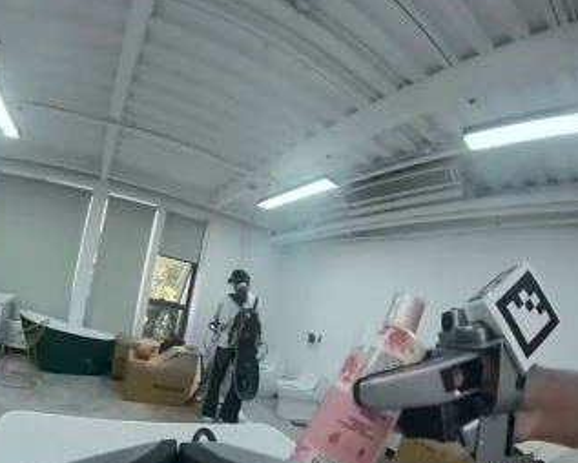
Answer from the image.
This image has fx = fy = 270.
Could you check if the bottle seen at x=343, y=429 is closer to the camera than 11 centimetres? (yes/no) no
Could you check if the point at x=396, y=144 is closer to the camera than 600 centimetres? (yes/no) yes
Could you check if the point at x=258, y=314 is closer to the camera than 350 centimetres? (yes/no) yes
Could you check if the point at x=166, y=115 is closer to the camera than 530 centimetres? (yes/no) yes
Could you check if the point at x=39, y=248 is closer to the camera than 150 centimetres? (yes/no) no
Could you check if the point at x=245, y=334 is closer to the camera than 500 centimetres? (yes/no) yes
